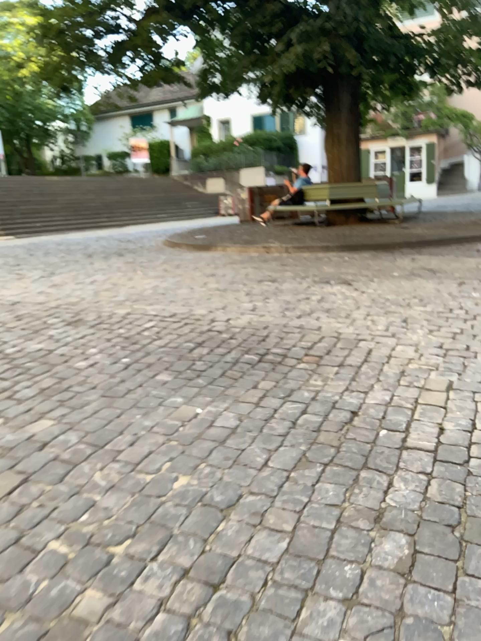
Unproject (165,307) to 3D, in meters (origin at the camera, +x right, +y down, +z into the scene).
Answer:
(-0.61, -0.05, 4.45)

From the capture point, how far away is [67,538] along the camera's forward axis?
5.95ft

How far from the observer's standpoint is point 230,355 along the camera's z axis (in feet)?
11.3

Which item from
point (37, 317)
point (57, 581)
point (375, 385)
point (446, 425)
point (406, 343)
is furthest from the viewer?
point (37, 317)

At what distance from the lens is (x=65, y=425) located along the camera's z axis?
261cm

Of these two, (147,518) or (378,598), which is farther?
(147,518)

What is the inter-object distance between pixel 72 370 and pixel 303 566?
83.6 inches

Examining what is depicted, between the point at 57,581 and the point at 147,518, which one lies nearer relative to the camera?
the point at 57,581

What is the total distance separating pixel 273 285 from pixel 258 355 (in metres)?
1.56

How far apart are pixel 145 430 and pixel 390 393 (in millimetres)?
1281

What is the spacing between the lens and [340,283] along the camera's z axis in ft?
15.8

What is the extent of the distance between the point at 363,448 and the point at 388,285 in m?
2.59

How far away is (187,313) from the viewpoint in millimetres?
4309

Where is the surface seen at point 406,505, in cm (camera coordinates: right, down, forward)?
(60, 69, 194)

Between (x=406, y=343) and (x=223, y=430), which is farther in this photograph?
(x=406, y=343)

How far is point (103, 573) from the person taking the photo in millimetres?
1657

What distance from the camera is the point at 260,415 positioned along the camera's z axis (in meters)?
2.64

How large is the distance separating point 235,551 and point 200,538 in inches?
5.2

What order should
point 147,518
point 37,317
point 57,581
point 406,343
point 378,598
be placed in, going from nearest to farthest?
point 378,598 → point 57,581 → point 147,518 → point 406,343 → point 37,317

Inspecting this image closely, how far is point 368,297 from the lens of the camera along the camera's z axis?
4367mm

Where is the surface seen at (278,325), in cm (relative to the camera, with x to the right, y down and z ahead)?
(29, 9, 396)

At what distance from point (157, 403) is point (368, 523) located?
4.38 feet

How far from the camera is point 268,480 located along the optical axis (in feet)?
6.88
